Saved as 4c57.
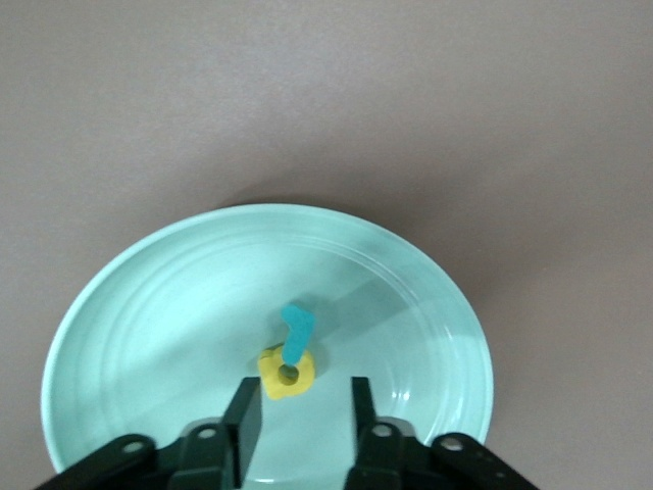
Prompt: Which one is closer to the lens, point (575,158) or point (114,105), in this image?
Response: point (114,105)

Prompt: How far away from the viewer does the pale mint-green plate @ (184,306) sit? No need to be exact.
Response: 17 cm

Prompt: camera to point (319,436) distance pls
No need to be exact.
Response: 20 cm

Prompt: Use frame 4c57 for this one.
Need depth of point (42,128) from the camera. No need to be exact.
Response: 16 cm

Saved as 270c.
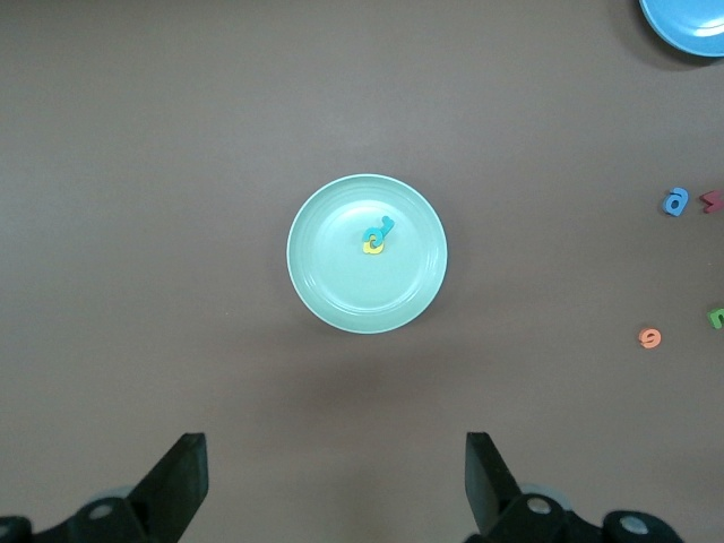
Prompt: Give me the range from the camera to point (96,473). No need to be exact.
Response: 61 cm

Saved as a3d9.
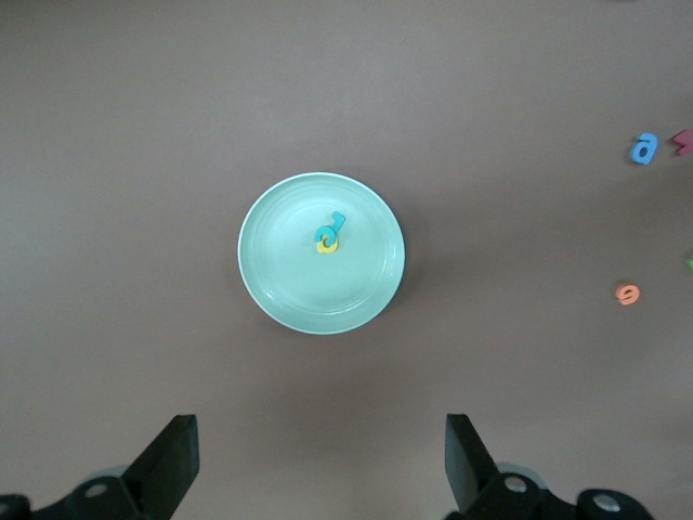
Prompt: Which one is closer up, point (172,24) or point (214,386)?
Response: point (172,24)

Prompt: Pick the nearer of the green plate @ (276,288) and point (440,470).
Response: the green plate @ (276,288)

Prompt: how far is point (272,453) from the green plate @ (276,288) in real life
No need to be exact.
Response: 25 cm

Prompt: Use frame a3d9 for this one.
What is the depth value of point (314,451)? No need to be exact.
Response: 59 cm

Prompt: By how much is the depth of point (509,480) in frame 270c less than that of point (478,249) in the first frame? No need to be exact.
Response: 7 cm

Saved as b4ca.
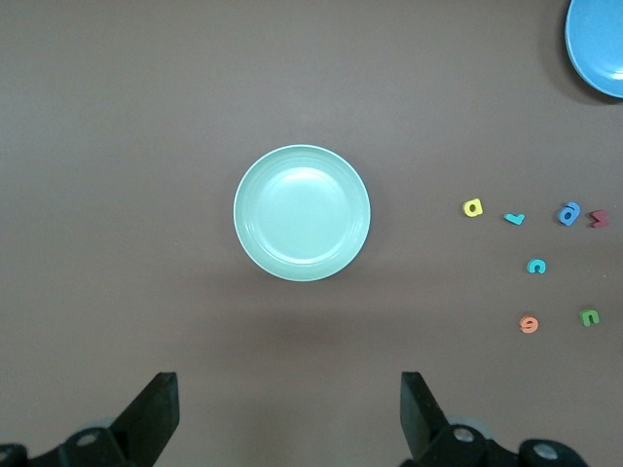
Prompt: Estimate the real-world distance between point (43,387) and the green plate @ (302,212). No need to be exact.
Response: 51 cm

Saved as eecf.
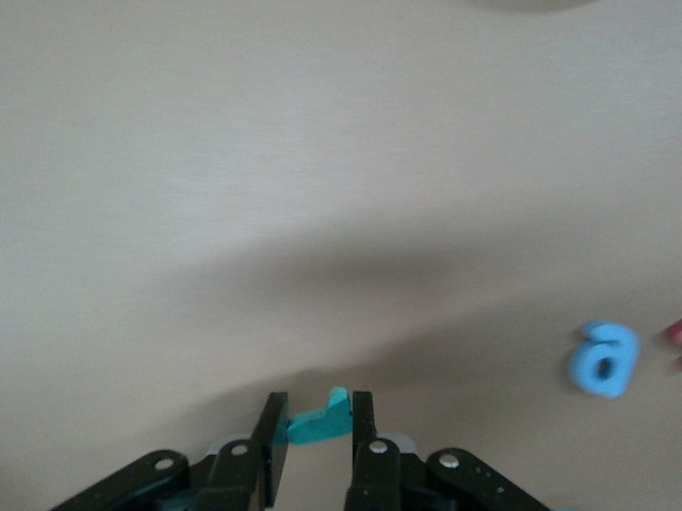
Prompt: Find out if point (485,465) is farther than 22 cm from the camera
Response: no

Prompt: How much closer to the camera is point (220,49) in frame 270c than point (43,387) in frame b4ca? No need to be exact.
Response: 8 cm

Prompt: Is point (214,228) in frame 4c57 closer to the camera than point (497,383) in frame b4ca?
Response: yes

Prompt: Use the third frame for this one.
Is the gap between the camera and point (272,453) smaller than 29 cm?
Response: no

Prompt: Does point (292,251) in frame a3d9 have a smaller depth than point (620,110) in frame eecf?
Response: no

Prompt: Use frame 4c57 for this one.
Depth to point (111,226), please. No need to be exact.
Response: 17 cm

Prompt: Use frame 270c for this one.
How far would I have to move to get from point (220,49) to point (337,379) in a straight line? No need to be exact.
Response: 44 cm

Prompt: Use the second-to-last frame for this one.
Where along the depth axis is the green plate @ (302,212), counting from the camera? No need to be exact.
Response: 56 cm

